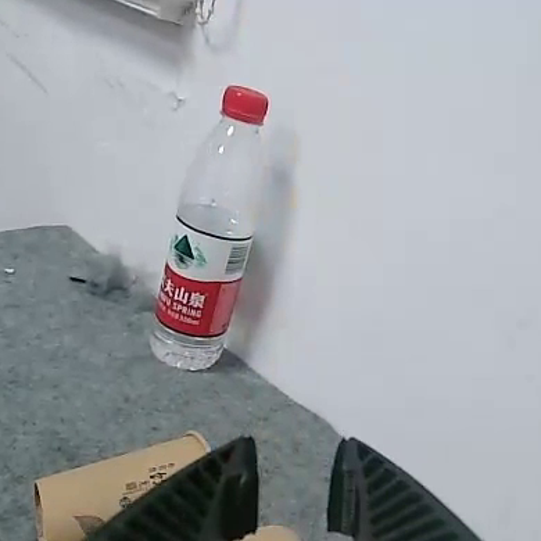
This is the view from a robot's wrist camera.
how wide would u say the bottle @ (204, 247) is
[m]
0.06 meters
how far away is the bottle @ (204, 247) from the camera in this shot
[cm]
51 centimeters
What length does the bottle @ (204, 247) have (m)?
0.24 meters
